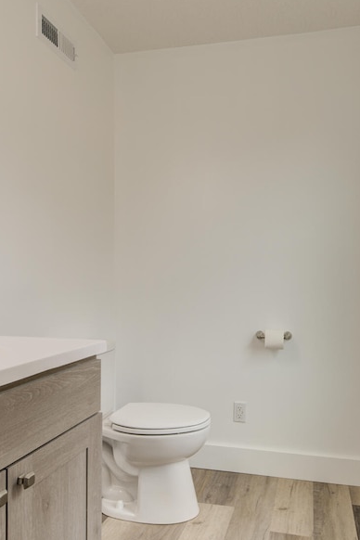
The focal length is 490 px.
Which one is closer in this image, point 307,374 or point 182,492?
point 182,492

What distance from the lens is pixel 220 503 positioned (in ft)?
7.17

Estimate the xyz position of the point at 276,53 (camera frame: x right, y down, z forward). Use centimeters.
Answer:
(50, -111, 255)

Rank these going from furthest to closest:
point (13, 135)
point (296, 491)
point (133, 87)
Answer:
1. point (133, 87)
2. point (296, 491)
3. point (13, 135)

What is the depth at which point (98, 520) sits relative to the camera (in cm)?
126

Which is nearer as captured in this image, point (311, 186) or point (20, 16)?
point (20, 16)

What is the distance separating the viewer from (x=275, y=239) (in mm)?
2530

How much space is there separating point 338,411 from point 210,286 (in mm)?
912

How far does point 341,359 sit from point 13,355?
1815mm

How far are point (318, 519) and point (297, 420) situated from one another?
20.9 inches

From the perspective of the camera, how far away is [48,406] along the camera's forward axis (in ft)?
3.45

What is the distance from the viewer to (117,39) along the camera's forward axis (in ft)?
8.62

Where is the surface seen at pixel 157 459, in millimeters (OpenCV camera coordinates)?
(-92, 780, 2011)

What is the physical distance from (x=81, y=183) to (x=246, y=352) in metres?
1.19

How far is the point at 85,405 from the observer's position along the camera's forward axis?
3.99 ft

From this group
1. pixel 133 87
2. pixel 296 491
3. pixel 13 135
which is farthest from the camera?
pixel 133 87

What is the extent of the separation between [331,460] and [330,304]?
0.78 metres

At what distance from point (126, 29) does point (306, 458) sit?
234cm

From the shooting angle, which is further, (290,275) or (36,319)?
(290,275)

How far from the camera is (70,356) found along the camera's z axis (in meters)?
1.11

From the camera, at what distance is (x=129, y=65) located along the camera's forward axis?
2780 mm

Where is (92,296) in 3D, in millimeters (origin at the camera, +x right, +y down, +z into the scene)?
(-437, 135, 2496)

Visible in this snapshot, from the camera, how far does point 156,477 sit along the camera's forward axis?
206 cm
